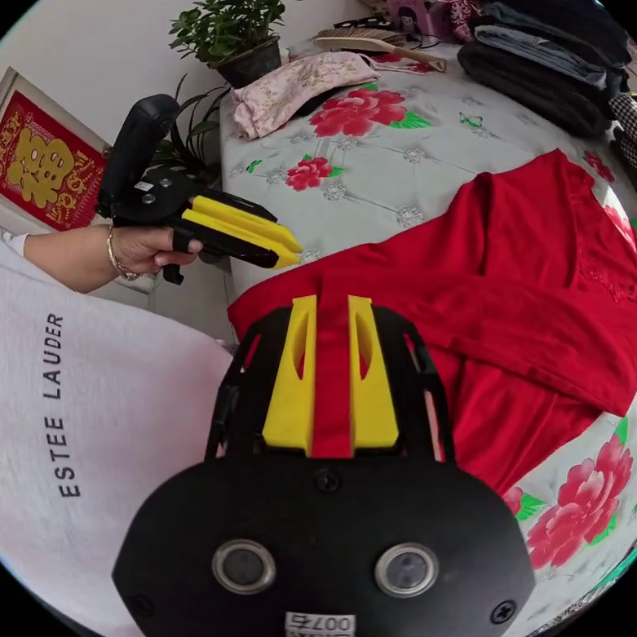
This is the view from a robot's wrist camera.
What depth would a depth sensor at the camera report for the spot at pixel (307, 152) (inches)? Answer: 14.6
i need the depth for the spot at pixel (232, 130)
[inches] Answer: 19.9
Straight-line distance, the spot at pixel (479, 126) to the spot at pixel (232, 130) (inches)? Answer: 25.4
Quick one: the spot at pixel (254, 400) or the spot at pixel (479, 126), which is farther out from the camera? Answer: spot at pixel (479, 126)
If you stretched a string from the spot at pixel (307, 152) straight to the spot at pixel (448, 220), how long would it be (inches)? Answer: 11.9
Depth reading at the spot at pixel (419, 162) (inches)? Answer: 11.4
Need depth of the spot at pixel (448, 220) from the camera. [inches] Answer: 9.7
